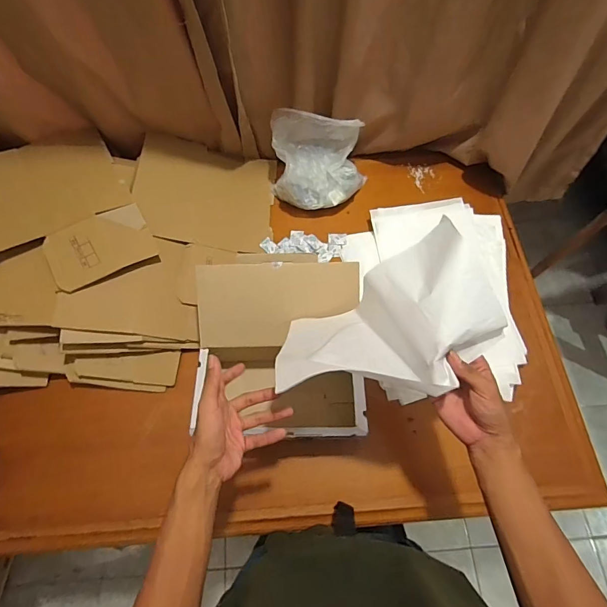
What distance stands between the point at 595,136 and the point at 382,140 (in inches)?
17.98

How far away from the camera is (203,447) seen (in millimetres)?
425

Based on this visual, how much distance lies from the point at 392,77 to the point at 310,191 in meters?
0.275

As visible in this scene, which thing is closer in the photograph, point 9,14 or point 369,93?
point 9,14

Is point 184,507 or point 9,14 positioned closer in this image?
point 184,507

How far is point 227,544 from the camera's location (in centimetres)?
133.0

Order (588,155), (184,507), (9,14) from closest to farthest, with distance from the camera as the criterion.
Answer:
1. (184,507)
2. (9,14)
3. (588,155)

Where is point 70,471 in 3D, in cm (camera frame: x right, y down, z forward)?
(-43.1, 30.5, 71.2)

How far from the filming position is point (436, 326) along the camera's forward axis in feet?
1.500

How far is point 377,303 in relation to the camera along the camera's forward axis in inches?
21.47

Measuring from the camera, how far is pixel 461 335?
45.6 cm

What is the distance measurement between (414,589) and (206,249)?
66.5 centimetres

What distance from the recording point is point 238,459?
474 millimetres

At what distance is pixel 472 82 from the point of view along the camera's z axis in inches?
28.27

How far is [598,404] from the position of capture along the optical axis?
1.549 meters

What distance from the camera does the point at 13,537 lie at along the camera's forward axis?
682mm

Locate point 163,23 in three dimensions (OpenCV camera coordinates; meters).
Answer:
(-0.226, -0.453, 0.582)

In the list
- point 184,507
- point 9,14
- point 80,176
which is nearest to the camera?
point 184,507

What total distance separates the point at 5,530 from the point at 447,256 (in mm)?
858

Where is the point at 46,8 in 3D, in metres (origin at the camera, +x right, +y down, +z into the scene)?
(-0.399, -0.461, 0.555)

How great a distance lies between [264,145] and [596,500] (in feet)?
3.157

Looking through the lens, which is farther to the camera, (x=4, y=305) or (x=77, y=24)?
(x=4, y=305)

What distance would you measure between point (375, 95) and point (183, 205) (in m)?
0.476
